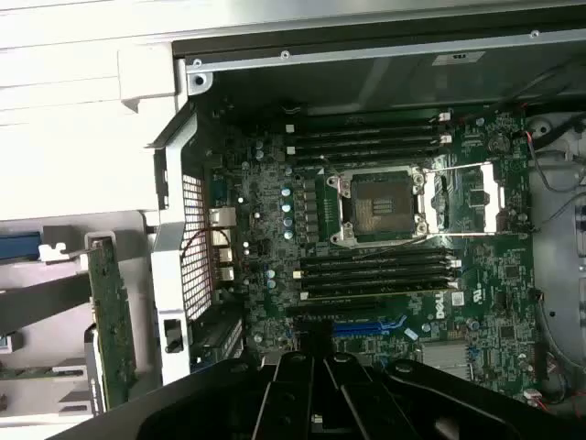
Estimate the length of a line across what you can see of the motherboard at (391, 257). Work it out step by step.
Actual span ≈ 28.8 cm
Opposite edges: (234, 266), (531, 250)
Apparent span = sqrt((531 - 234)^2 + (266 - 250)^2) = 297 px
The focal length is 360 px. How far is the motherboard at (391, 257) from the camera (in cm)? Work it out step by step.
Depth = focal length * actual span / apparent span = 360 * 28.8 / 297 = 34.9 cm
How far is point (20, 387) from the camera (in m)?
0.380
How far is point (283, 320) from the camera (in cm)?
35.5
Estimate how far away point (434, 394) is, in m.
0.092
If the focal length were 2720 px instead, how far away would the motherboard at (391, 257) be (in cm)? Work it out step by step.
Depth = focal length * actual span / apparent span = 2720 * 28.8 / 297 = 263.8 cm
